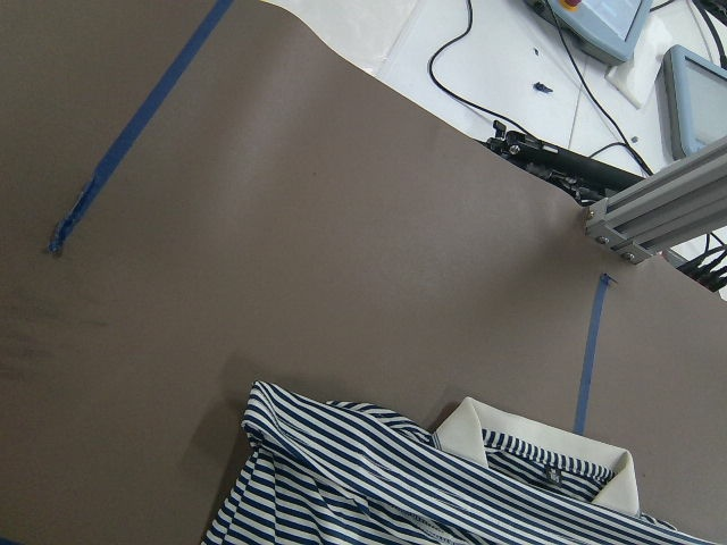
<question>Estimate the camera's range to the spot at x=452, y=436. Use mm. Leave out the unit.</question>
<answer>367</answer>
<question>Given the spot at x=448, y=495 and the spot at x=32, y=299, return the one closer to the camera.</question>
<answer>spot at x=32, y=299</answer>
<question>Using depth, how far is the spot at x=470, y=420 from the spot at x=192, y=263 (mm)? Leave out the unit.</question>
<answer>218</answer>
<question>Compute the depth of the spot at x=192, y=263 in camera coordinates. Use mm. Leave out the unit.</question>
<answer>342</answer>
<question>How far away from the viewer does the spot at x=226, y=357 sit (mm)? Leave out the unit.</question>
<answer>333</answer>
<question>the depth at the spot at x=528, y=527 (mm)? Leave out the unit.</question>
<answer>363</answer>
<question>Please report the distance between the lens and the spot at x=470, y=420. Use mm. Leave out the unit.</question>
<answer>372</answer>
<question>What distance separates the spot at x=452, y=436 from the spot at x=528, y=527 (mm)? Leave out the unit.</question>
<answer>80</answer>
